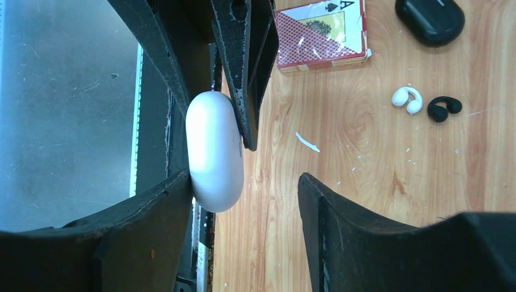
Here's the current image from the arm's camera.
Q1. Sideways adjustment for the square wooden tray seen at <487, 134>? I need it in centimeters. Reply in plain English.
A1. I can't tell, because I don't see any square wooden tray.

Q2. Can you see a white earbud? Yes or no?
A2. Yes.

